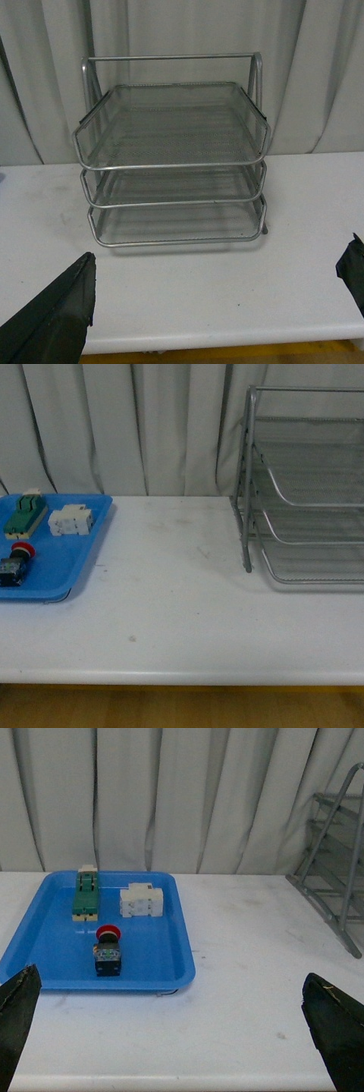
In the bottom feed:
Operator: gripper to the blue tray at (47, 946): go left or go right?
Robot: left
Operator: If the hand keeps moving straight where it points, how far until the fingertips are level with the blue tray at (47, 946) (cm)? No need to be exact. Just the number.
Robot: 34
